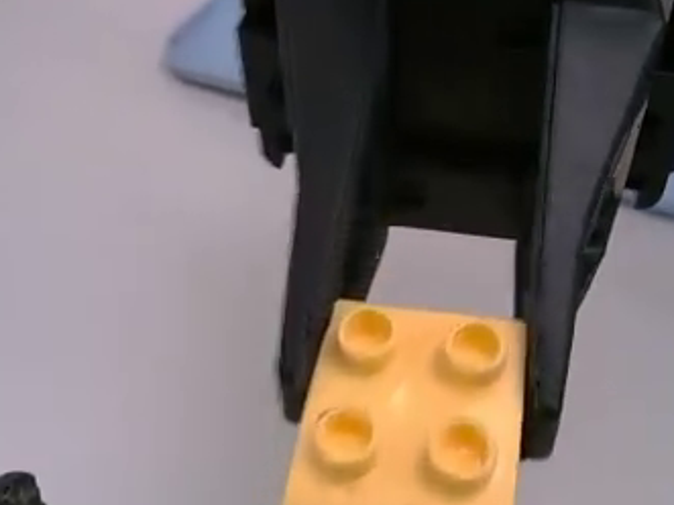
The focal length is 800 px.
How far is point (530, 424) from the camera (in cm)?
11.4
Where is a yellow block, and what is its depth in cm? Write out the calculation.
Pixel: (402, 493)
Edge pixels: (288, 474), (513, 499)
Span in pixels = sqrt((513 - 288)^2 + (499 - 474)^2) = 226 px
Actual span: about 3.0 cm
Distance = focal length * actual span / span in pixels = 800 * 3.0 / 226 = 10.6 cm
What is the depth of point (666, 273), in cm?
46.0
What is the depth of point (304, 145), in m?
0.13
